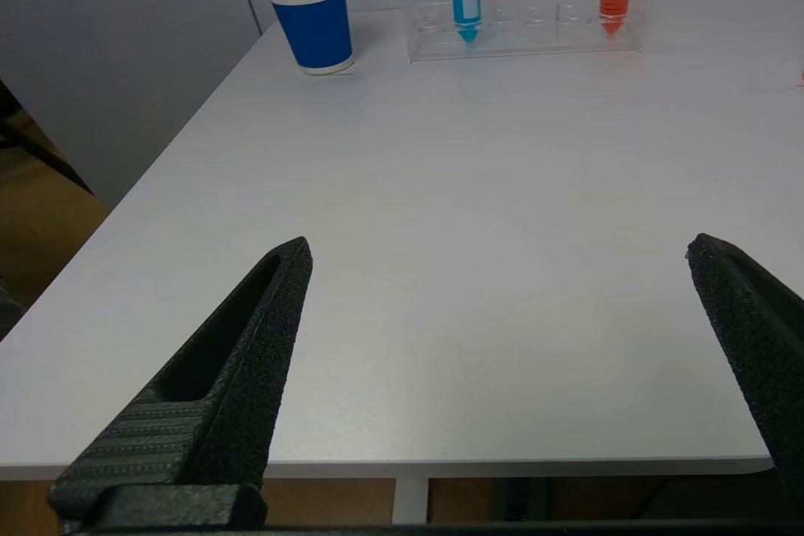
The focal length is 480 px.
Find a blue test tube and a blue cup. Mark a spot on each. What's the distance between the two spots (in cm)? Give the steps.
Blue test tube: pixel (467, 24), depth ≈ 50.7 cm
Blue cup: pixel (315, 23), depth ≈ 46.2 cm
Offset in the image plane ≈ 14.9 cm
Depth offset = 50.7 - 46.2 = 4.5 cm
Total distance = √(offset in the image plane² + depth offset²) = √(14.9² + 4.5²) = 15.6 cm
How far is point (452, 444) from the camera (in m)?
0.223
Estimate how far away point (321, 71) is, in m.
0.502
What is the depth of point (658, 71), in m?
0.464
